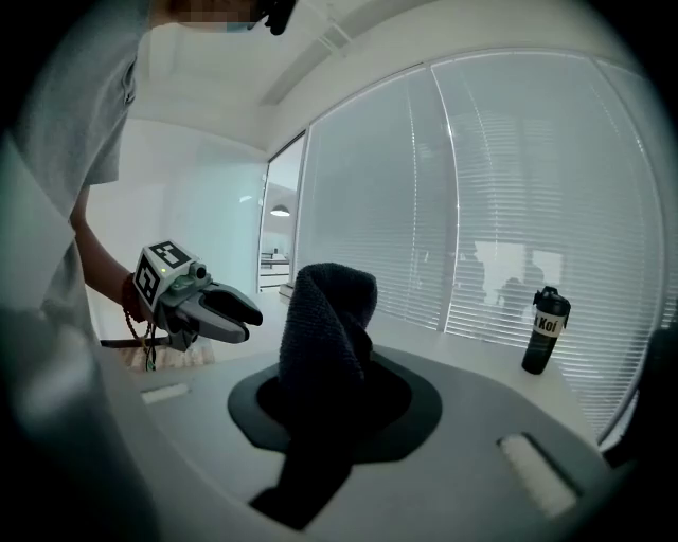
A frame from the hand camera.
In terms of distance to the camera, which is greater: the surface at <246, 217> or the surface at <386, 328>? -> the surface at <246, 217>
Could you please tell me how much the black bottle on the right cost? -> I can't tell the bottle's price from the photo.
Estimate the distance from the camera to the cloth at pixel <323, 365>. -> 0.06 m
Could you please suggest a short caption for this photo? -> Dark cloth and hand-held gripper indoors
Measure how far the cloth at pixel <323, 365> and the surface at <246, 217> are from each other. -> 2.20 m
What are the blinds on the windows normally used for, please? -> Blocking light and giving privacy
